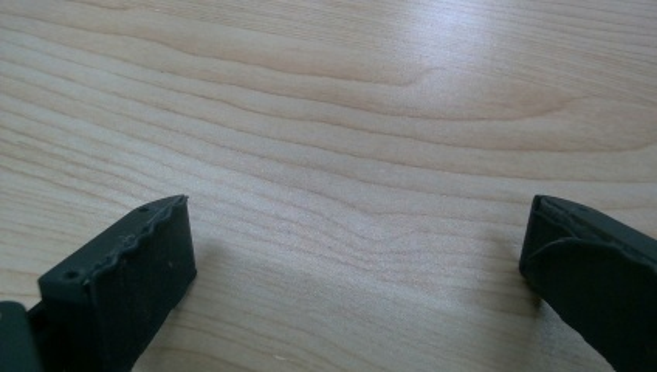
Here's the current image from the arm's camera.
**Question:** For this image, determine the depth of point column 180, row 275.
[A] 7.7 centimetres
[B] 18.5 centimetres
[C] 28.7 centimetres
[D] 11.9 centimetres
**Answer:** A

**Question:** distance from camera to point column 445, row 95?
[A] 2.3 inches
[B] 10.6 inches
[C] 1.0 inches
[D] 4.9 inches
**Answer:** D

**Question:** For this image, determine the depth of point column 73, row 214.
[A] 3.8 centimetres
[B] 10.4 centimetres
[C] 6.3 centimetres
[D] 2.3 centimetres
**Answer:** B

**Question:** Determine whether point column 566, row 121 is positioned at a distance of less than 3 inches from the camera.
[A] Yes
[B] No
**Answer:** B

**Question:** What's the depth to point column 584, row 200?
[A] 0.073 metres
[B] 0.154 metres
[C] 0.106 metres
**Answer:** C

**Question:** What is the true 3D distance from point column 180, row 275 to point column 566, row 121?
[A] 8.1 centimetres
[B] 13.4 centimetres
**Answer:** B

